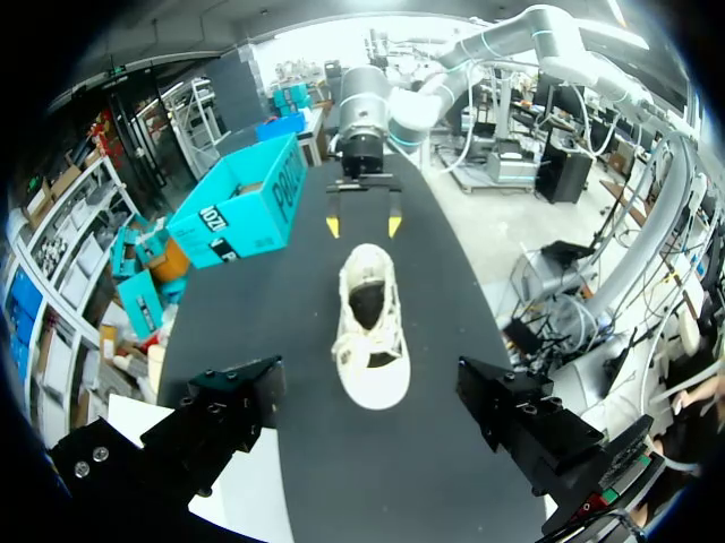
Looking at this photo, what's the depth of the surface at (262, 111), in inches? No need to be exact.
around 49 inches

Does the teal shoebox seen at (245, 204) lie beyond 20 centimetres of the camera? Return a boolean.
true

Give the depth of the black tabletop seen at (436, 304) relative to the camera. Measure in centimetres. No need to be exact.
around 39 centimetres

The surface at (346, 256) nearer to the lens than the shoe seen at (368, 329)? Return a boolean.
false

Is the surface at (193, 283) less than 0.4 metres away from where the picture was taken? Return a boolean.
false

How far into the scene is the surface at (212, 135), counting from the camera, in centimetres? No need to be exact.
around 269 centimetres

